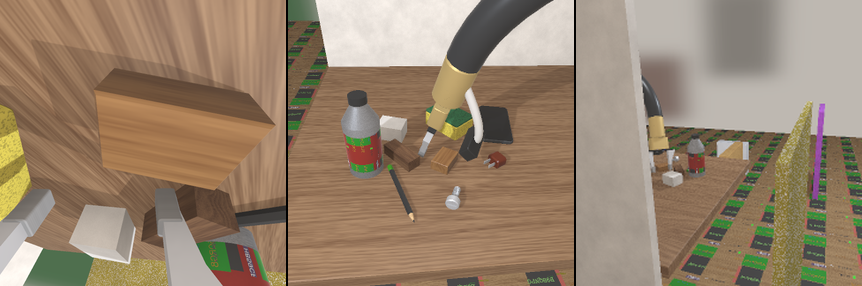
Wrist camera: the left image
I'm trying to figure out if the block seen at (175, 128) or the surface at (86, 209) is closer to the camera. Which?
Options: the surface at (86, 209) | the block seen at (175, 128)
the block seen at (175, 128)
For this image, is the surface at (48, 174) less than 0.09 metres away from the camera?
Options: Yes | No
No
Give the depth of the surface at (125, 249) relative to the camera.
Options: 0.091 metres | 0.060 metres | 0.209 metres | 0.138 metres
0.138 metres
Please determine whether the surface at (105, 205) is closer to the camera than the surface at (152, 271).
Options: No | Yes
Yes
